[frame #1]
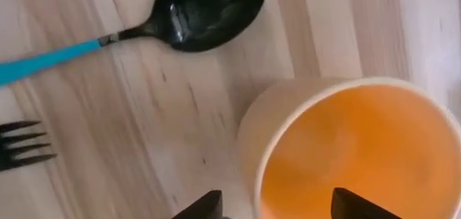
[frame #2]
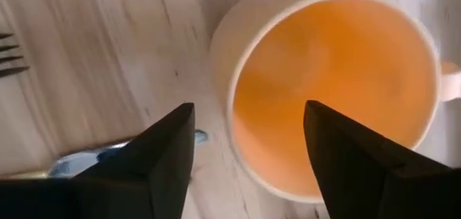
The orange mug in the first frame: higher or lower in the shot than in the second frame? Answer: lower
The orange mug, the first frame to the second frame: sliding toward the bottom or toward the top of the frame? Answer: toward the top
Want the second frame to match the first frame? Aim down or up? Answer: up
